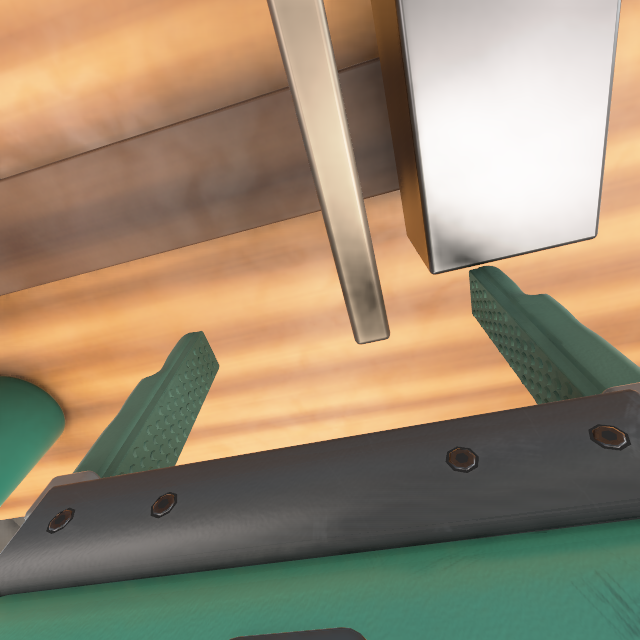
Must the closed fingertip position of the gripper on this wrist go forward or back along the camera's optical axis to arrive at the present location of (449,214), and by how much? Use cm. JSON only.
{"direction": "back", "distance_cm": 2.5}

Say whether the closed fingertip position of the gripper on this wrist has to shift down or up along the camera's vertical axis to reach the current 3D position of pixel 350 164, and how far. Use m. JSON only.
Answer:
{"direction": "up", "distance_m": 0.041}

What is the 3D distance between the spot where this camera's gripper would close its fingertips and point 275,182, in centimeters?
8.8

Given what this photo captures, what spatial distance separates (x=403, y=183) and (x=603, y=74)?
0.070 m

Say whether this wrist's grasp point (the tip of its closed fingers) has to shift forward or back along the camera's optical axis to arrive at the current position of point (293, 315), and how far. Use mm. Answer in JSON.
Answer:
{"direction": "forward", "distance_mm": 105}

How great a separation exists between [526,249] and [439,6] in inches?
3.20

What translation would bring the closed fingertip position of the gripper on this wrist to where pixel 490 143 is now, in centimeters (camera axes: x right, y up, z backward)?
(4.9, 5.8, 3.6)

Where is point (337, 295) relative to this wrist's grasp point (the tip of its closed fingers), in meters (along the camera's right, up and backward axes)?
(0.006, 0.018, -0.097)

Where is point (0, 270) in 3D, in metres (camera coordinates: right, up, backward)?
(-0.195, 0.030, -0.221)

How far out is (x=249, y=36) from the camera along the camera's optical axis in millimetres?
181

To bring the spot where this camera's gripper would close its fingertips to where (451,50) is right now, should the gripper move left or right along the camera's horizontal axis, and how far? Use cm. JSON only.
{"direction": "right", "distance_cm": 3.2}

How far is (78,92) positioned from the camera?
195mm

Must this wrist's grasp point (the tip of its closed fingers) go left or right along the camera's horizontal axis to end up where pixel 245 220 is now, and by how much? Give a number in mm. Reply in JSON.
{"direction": "left", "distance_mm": 47}

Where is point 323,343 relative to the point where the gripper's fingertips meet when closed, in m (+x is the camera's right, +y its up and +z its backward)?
(-0.003, -0.017, -0.116)

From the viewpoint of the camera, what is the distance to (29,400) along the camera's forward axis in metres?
0.282

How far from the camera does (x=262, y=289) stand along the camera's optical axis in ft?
0.816

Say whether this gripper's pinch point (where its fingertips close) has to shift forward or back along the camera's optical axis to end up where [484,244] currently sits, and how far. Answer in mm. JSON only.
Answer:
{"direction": "back", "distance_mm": 20}

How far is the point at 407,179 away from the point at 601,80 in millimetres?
63

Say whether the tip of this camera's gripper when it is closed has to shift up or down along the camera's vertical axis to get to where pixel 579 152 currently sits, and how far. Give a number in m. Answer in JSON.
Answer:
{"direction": "up", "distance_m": 0.055}

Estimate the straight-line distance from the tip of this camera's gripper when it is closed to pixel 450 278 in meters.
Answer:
0.123
